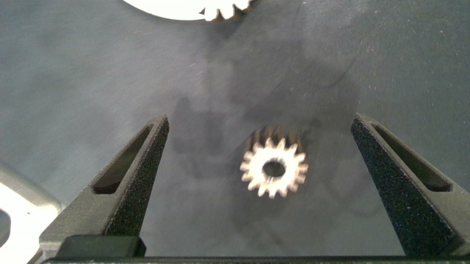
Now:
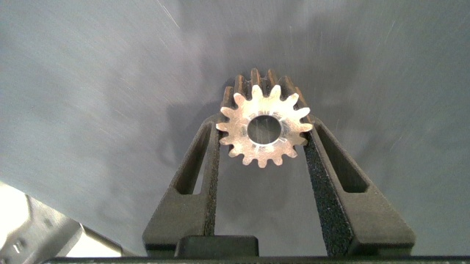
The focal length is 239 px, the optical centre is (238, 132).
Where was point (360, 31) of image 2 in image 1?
[348, 81]
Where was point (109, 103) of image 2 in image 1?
hidden
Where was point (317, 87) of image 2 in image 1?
[314, 125]
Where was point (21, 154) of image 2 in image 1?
[61, 174]
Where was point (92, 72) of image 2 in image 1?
[128, 108]
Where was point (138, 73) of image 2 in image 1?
[165, 110]
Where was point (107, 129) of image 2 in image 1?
hidden
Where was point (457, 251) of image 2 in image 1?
out of view
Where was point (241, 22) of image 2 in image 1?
[250, 72]
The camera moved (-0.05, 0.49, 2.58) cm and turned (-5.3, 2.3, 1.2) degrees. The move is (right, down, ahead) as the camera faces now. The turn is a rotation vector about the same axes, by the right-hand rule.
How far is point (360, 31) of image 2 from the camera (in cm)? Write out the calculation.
Match in image 1: (348, 81)
Lens distortion: small
With the camera's turn undone = (348, 81) rotated by (5.3, -2.3, -1.2) degrees = (338, 56)
Shift in y = 56 - 31 = 25 px
Pixels from centre = 56 - 132 = -76 px
Depth = (focal length * move down - pixels from centre * move ahead) / shift = (239 * 0.49 - (-76) * 2.58) / 25 = (117.11 - (-196.08)) / 25 = 313.19 / 25 = 12.5 cm
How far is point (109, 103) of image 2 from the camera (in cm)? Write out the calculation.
Match in image 1: hidden, so can't triangulate
Depth: about 15.0 cm
